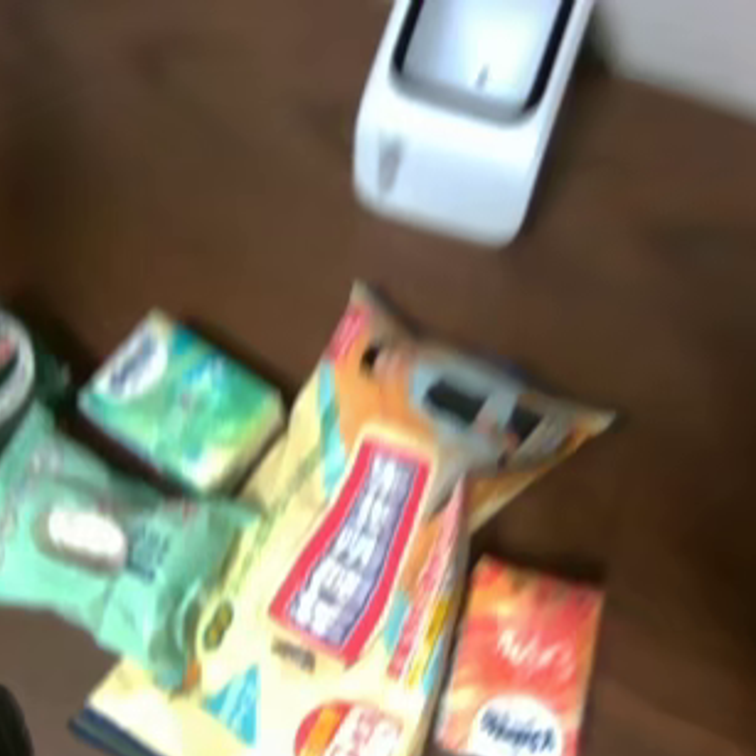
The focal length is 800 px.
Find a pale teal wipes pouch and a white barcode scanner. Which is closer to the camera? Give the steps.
Pale teal wipes pouch: at (99, 552), depth ≈ 31.0 cm
White barcode scanner: at (476, 57), depth ≈ 37.2 cm
Depths: 31.0 < 37.2
Closer: pale teal wipes pouch
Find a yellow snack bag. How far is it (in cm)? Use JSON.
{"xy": [289, 737], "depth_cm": 29.2}
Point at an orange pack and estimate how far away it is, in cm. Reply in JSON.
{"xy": [513, 700], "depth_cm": 30.7}
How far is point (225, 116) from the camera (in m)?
0.44
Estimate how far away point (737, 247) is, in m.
0.42
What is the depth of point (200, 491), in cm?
33.7
